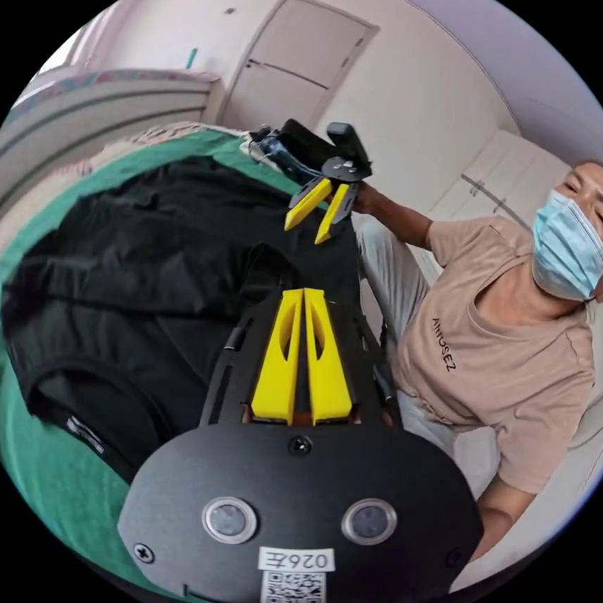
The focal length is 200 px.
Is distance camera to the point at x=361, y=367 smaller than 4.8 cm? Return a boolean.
False
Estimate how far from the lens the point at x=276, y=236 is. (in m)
0.462
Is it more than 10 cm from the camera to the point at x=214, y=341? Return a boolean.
True
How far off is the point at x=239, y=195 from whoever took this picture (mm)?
488
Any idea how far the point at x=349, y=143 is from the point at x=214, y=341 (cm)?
35.5
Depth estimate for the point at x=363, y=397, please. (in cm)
6.6
